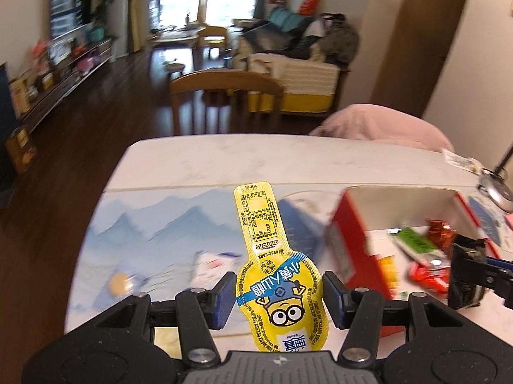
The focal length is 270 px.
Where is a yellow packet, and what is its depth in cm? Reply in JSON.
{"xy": [279, 282], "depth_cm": 14.6}
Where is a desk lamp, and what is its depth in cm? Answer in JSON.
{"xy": [491, 182], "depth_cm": 68.9}
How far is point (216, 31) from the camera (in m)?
3.379
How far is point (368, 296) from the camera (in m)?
0.099
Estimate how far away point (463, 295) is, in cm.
18.7
